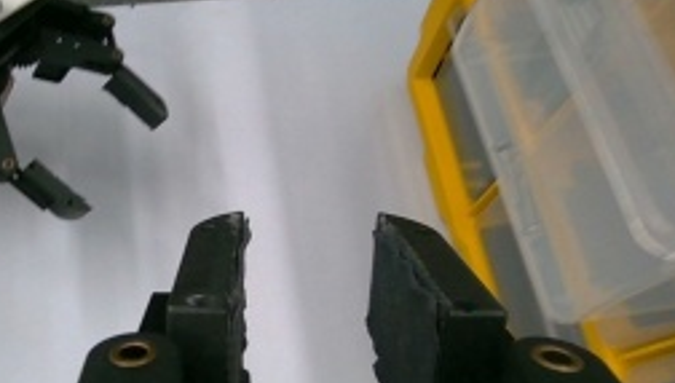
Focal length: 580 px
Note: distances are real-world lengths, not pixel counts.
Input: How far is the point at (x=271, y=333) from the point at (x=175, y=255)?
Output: 8.8 centimeters.
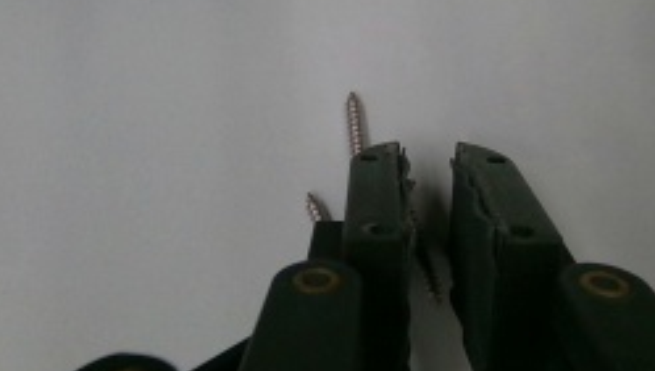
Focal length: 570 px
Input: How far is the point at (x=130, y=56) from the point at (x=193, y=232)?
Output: 4.4 centimeters.
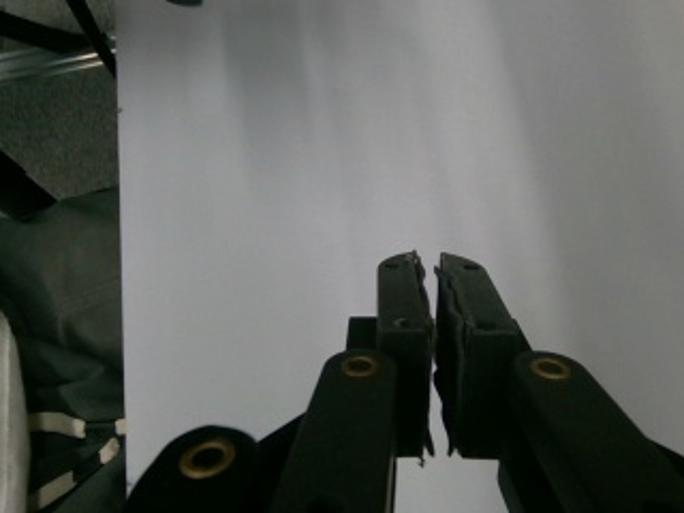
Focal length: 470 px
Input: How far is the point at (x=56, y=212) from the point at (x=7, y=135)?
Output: 100.1 centimeters.
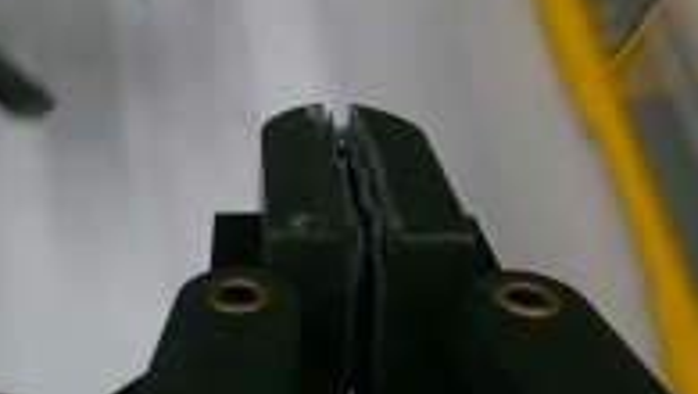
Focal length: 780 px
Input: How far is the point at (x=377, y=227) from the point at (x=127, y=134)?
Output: 33.0 centimeters.
